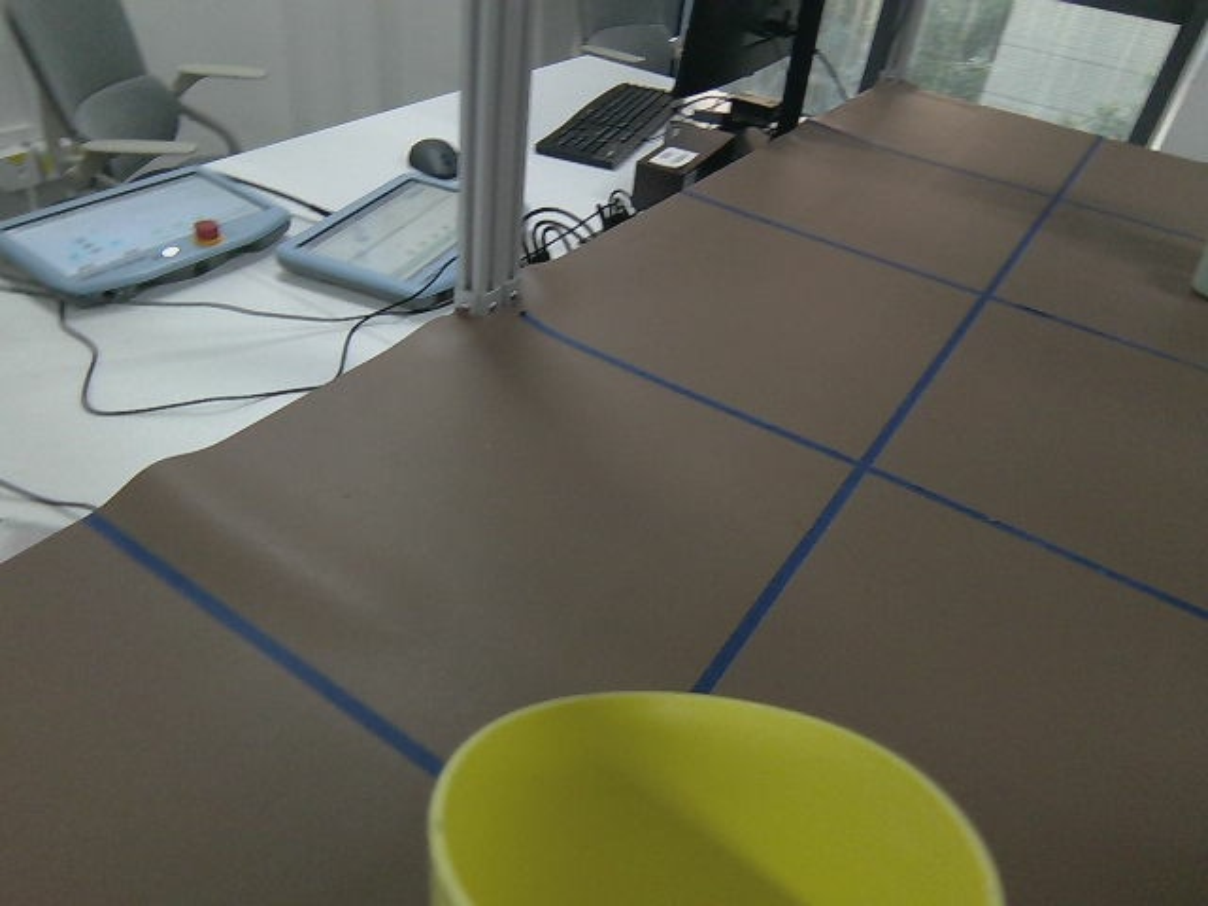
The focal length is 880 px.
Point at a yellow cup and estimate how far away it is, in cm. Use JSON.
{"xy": [618, 797], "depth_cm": 14.4}
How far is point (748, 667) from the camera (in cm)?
53.6
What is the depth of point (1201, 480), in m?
0.740
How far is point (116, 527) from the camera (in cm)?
57.6
